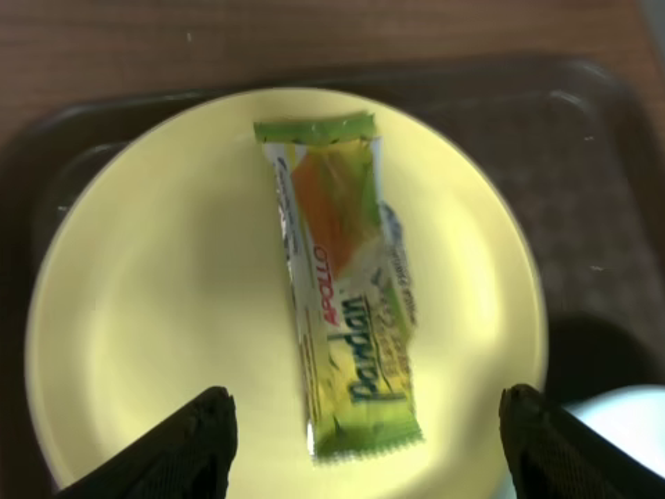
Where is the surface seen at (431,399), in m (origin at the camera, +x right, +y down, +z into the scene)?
(0.040, 0.061, 0.179)

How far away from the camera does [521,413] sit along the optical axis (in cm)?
8.3

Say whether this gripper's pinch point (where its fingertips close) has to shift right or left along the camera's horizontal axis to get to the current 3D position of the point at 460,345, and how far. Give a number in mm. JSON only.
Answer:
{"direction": "right", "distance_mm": 47}

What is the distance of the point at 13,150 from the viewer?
0.628ft

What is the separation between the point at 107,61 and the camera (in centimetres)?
20.5

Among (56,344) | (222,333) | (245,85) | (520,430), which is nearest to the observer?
(520,430)

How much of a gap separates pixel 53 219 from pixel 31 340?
5.4 centimetres

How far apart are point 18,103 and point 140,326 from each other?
11.0 cm

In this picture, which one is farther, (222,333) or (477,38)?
(477,38)

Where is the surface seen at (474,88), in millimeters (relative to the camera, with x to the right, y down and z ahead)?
(71, -81, 220)

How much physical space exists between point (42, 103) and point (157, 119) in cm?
4.7

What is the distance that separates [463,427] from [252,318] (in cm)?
9.5

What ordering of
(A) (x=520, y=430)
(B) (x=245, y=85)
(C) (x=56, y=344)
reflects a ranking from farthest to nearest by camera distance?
(B) (x=245, y=85) > (C) (x=56, y=344) > (A) (x=520, y=430)

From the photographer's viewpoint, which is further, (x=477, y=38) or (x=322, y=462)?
(x=477, y=38)

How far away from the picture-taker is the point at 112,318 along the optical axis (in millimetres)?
171

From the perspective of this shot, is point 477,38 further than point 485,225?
Yes

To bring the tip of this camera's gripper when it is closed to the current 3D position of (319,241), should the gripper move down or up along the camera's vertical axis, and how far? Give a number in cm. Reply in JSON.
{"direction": "up", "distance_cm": 3.7}

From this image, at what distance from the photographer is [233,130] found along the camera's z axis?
0.185 meters

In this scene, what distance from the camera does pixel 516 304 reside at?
178mm

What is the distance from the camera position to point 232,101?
18.2 cm

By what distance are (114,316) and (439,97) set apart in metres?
0.172

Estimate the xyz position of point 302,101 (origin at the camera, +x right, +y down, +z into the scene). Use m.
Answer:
(-0.012, -0.060, 0.185)

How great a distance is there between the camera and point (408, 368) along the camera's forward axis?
17.0cm

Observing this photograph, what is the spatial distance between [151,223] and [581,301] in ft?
0.626

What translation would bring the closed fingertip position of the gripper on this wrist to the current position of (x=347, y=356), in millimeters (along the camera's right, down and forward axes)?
(0, 7, 75)

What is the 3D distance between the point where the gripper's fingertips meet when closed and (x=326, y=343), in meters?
0.077

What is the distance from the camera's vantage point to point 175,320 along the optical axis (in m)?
0.179
